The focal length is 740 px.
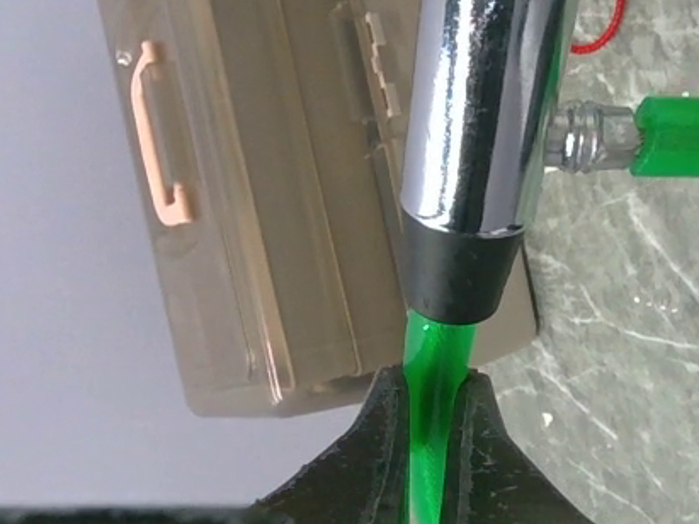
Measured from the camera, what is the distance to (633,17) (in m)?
0.422

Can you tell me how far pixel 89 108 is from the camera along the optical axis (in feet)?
2.319

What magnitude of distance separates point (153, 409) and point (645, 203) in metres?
0.468

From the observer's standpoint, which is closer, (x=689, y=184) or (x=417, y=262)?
(x=417, y=262)

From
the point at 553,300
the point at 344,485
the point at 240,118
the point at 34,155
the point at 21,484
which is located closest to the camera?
the point at 344,485

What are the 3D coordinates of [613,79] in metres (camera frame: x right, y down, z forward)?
(0.164, -0.114, 0.442)

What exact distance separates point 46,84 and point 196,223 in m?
0.274

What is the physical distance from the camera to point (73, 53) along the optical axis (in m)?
0.709

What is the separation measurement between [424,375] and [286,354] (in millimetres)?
319

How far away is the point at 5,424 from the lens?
2.091 feet

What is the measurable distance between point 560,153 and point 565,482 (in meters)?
0.481

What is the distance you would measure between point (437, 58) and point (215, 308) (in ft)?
1.368

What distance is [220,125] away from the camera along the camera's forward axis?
0.470 meters

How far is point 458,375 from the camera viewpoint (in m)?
0.132

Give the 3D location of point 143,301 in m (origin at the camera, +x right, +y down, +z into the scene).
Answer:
(-0.181, 0.037, 0.701)

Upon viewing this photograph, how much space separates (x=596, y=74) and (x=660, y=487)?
0.272m

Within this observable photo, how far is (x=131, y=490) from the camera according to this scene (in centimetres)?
66.9

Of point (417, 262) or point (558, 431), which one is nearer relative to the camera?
point (417, 262)

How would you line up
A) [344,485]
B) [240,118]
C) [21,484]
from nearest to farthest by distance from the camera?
1. [344,485]
2. [240,118]
3. [21,484]

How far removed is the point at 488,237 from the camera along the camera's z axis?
110mm

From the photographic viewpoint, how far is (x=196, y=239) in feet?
1.682

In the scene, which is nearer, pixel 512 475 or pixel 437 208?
pixel 512 475

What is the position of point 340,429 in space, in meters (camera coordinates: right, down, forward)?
(-0.007, 0.174, 0.768)
